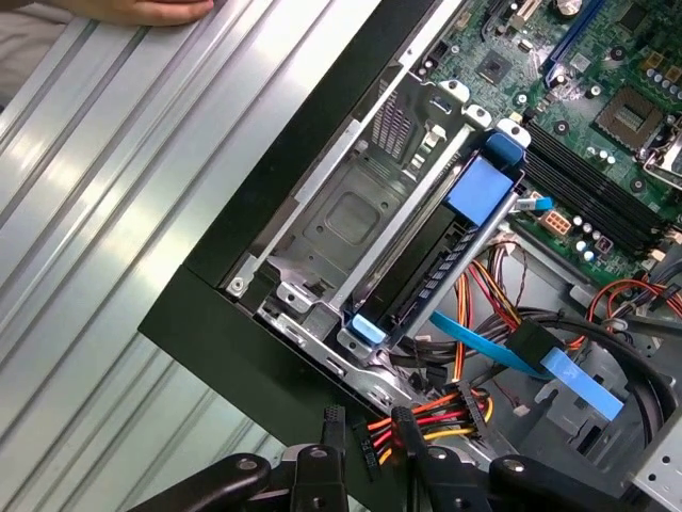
### The spot at pixel (263,326) and the spot at pixel (614,323): how much farther off is the second one? Round it.
4 in.

### The spot at pixel (215,349) is how far from the camera? Round it.
7 in.

### Depth estimate for the spot at pixel (401,417), please. Round it.
5 in.

### So how far is the spot at pixel (263,326) from the spot at pixel (335,459)? Round it.
4 in.

### Determine whether the spot at pixel (146,303) is positioned farther from the camera than the spot at pixel (312,160). Return a boolean.
True

### What's the distance from my viewpoint to the spot at pixel (335,459)? Round it.
4 in.

